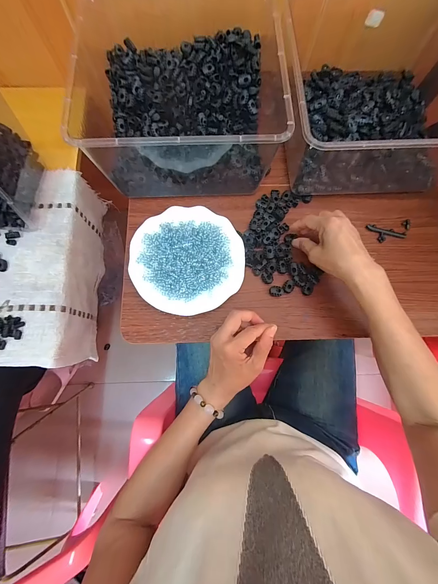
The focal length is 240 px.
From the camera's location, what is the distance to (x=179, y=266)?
1.285 feet

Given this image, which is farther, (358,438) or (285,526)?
(358,438)

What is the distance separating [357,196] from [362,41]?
29.1 centimetres

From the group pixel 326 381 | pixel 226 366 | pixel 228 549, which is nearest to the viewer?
pixel 228 549

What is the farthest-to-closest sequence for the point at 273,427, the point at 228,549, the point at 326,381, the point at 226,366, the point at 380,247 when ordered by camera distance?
the point at 326,381
the point at 380,247
the point at 273,427
the point at 226,366
the point at 228,549

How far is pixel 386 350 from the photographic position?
328mm

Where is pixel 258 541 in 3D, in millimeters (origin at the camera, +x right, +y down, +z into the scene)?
(32, 205, 200)

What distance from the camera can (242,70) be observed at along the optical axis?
41.4cm

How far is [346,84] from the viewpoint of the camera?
0.430 meters

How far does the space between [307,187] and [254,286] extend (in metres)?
0.200

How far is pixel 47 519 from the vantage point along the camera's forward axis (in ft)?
2.528

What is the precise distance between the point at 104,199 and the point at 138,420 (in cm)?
49.4

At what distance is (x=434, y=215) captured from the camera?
0.436 metres

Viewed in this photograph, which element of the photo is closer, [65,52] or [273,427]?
[273,427]

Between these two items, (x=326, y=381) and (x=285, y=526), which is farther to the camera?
(x=326, y=381)

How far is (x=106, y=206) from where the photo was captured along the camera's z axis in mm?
605

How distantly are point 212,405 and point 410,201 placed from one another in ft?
1.605

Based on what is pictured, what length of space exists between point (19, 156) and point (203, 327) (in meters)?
0.434

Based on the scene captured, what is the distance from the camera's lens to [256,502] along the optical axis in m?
0.229

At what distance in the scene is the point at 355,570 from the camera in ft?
0.579

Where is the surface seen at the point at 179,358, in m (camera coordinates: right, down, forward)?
(-0.082, 0.138, 0.502)

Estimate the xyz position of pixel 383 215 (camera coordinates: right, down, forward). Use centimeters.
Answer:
(30.0, -13.9, 44.6)

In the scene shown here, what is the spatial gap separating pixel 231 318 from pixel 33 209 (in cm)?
42.4
